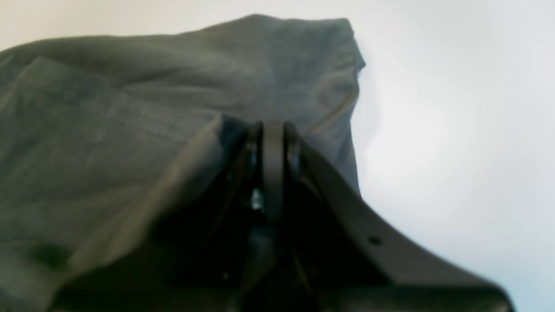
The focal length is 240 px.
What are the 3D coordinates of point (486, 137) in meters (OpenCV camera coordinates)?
(0.126, -0.011, 0.146)

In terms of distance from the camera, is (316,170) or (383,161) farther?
(383,161)

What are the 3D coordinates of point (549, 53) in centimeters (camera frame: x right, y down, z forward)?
(16.4, -6.2, 14.4)

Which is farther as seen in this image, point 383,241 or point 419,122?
point 419,122

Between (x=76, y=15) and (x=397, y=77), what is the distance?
0.215 metres

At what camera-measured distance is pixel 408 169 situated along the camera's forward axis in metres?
0.146

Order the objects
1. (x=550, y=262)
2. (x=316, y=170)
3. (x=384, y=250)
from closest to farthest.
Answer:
1. (x=384, y=250)
2. (x=316, y=170)
3. (x=550, y=262)

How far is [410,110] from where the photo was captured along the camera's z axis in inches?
5.98

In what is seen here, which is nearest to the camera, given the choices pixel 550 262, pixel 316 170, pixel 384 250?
pixel 384 250

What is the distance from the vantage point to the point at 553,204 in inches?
5.42

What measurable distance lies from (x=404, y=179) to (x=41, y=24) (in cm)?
25.5

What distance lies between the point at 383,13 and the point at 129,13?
168mm

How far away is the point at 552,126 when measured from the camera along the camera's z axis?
0.465 ft

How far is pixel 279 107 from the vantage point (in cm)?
14.1

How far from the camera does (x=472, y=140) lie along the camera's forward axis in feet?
0.480

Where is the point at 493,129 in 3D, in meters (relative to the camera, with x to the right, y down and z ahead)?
(0.131, -0.016, 0.146)

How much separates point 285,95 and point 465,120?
0.111 m

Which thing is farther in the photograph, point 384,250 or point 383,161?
point 383,161

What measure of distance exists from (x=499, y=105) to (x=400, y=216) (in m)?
0.092

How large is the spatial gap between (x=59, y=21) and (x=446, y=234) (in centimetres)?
27.9

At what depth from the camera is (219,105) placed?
142mm

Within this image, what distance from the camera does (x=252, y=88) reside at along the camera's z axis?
0.141 meters

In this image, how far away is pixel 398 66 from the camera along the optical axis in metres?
0.155
